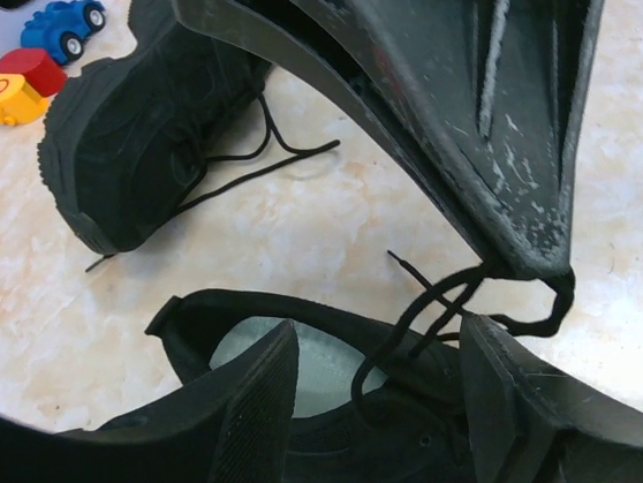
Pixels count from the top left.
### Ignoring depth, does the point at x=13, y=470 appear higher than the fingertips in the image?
Nope.

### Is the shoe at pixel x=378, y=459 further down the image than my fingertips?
Yep.

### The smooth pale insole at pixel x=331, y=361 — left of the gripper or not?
Yep.

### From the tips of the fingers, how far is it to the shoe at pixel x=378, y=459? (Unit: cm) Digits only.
7.3

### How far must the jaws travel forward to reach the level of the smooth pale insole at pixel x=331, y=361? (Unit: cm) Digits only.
2.0

